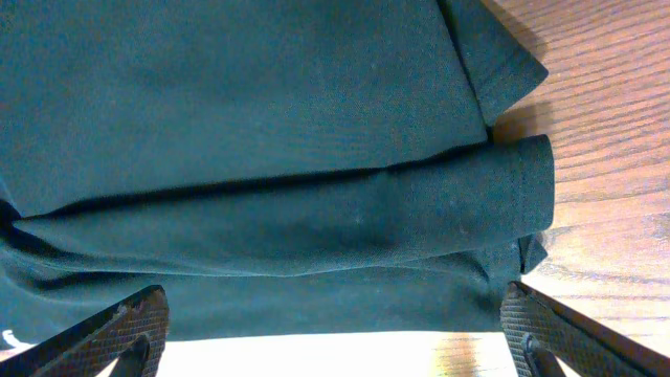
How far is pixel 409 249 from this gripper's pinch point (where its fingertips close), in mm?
107

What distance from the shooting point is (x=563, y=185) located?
197mm

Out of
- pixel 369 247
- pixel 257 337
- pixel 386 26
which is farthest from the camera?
pixel 257 337

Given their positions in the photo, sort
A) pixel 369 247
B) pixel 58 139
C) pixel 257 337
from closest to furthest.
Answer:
pixel 369 247 < pixel 58 139 < pixel 257 337

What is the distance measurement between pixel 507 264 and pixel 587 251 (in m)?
0.051

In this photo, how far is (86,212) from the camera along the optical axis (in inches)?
9.58

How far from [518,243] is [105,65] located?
0.887 ft

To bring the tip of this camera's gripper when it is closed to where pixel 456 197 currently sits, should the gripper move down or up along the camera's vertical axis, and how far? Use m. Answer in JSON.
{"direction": "up", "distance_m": 0.029}

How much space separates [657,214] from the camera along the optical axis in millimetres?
195

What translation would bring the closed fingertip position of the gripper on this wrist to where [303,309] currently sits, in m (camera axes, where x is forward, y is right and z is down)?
(0.163, -0.022, 0.058)

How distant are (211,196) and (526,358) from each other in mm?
193

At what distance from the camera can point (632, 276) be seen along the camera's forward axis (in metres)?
0.213

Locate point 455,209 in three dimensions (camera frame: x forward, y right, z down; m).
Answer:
(0.182, 0.066, 0.012)

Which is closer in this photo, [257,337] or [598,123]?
[598,123]

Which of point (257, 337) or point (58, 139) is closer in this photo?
point (58, 139)

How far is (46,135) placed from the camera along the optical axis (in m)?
0.225

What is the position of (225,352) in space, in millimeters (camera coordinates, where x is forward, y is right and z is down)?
(301, -95, 147)

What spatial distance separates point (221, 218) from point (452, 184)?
0.144 m

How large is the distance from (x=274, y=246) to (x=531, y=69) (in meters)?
0.169

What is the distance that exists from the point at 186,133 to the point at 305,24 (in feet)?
0.320

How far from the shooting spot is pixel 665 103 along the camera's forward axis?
0.172 meters

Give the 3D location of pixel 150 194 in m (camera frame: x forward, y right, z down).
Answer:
(0.233, -0.125, 0.005)

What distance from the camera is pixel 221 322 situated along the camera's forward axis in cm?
27.9

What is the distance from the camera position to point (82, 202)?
0.242 m

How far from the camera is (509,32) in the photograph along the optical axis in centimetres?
16.3

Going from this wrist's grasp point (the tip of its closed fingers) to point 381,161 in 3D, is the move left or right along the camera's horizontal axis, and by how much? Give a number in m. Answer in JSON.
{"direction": "right", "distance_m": 0.029}

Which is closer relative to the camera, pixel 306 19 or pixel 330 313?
pixel 306 19
